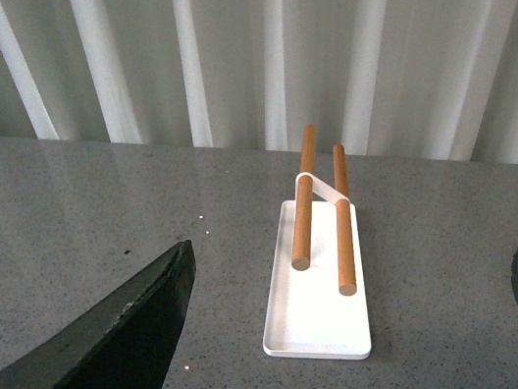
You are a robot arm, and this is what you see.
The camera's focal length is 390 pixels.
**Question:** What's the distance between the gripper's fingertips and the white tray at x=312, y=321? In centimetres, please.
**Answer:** about 33.6 centimetres

